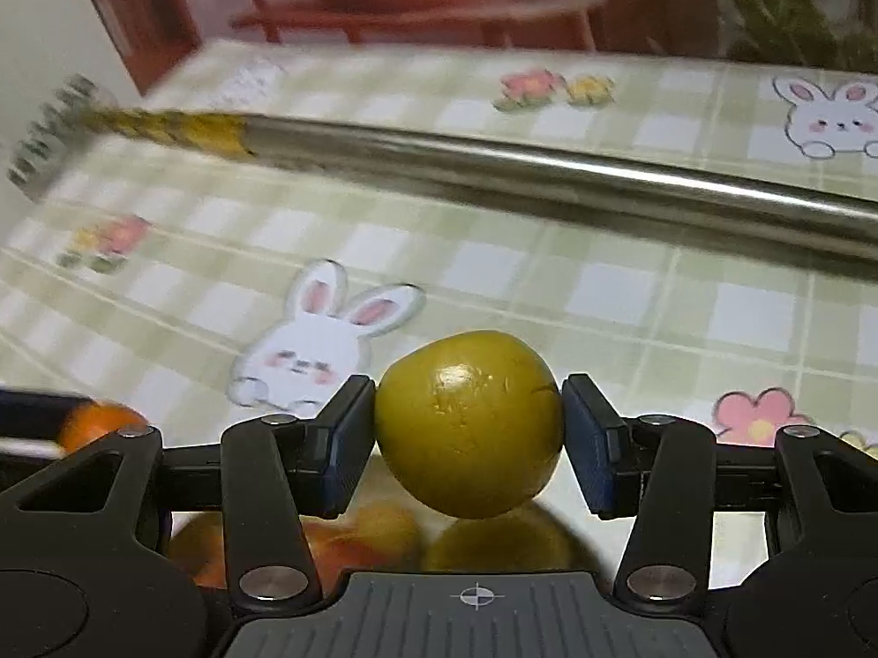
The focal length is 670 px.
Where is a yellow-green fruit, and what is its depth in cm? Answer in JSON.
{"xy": [467, 409], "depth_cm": 13.1}
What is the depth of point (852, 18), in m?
0.52
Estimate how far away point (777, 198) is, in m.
0.28
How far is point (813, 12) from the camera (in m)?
0.53
